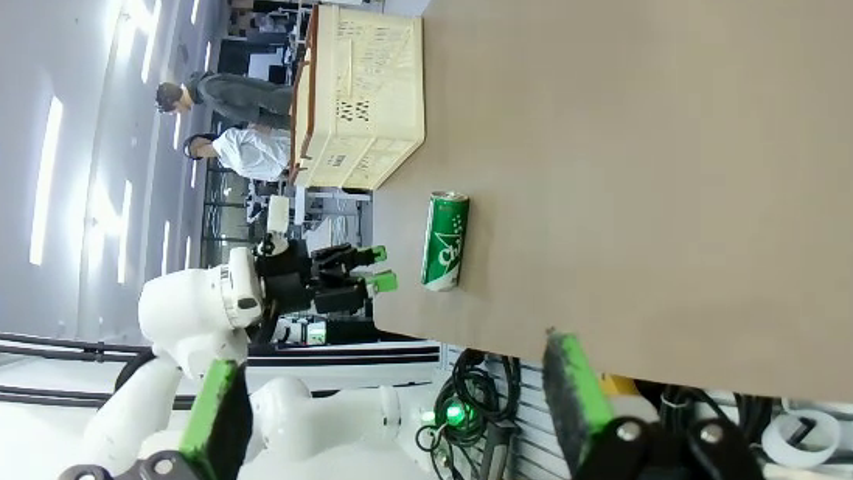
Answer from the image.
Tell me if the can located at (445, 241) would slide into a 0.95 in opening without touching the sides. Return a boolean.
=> False
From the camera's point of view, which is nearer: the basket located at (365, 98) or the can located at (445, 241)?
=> The can is nearer the lens.
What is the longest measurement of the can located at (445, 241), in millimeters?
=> Around 145 mm long.
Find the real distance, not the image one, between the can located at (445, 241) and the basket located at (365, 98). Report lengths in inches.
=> Just about 12.2 in.
